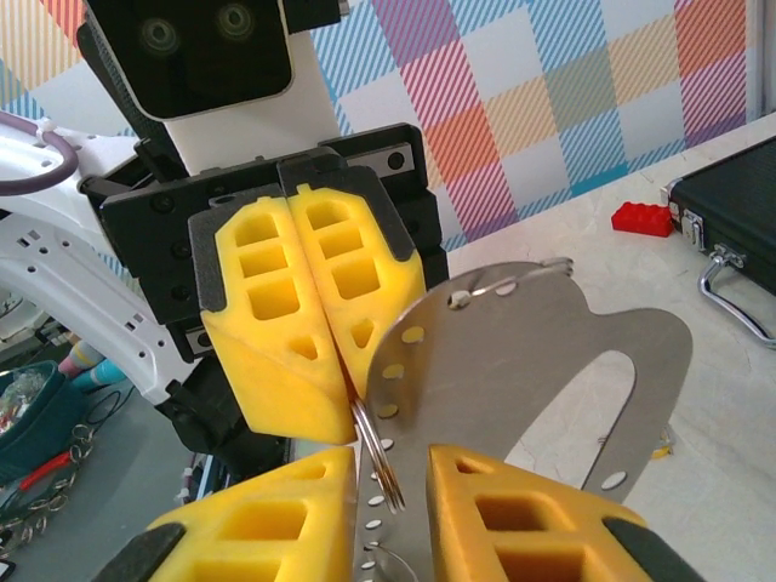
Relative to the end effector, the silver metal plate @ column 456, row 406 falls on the right.
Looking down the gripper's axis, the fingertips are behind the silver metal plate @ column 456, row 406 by 0.7 in.
